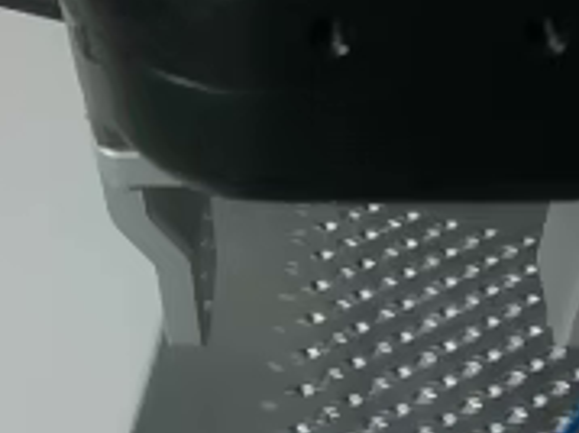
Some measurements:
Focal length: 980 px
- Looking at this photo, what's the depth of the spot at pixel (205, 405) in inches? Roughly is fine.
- 15 inches
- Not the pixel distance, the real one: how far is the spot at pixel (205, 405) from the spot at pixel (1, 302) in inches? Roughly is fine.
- 4 inches
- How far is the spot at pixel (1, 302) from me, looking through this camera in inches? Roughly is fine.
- 16 inches
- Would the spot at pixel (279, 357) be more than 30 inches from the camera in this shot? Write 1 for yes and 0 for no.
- 0
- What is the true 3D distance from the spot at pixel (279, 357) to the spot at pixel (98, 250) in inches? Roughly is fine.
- 4 inches
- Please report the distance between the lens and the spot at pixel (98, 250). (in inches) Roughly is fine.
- 18 inches
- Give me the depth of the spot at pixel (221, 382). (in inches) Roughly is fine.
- 15 inches
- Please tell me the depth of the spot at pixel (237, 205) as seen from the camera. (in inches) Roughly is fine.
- 18 inches
